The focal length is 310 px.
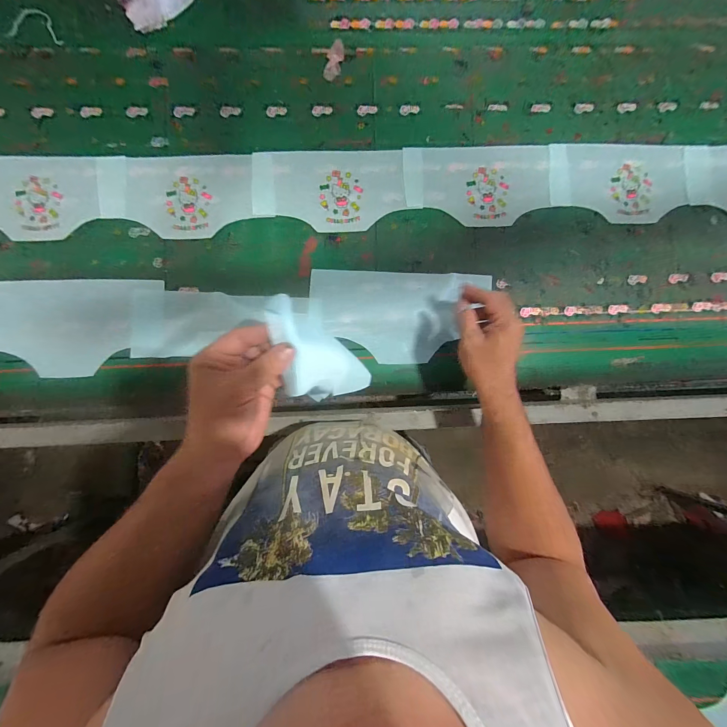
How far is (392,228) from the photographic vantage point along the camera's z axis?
0.525 metres

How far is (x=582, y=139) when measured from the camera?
21.75 inches

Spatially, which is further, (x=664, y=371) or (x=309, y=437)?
(x=664, y=371)

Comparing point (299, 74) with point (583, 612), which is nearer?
point (583, 612)

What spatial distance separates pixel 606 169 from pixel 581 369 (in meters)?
0.354

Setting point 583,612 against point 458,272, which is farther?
point 458,272

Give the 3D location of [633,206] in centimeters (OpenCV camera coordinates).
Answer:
(47.3, -27.5, 54.7)

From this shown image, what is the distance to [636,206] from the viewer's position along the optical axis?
54.9 centimetres

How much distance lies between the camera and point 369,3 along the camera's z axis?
55.1cm

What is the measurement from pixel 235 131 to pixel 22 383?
645 mm

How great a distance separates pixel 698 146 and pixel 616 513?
1.623 metres

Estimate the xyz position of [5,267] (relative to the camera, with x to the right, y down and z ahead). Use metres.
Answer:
(-0.585, -0.157, 0.511)

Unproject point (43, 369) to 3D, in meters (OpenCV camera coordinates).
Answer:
(-0.512, 0.010, 0.499)

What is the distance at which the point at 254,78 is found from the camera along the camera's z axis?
53.2 centimetres

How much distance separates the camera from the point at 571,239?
53.6 centimetres

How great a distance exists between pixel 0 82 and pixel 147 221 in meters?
0.350

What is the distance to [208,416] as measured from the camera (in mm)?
275

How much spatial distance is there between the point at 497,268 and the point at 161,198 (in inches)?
22.59

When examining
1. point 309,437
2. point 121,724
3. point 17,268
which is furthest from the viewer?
point 17,268

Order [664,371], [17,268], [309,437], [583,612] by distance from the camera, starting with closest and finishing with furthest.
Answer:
[583,612] < [309,437] < [17,268] < [664,371]

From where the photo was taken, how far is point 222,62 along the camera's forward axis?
0.533 metres

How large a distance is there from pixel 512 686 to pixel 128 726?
212mm

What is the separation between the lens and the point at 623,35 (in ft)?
1.823
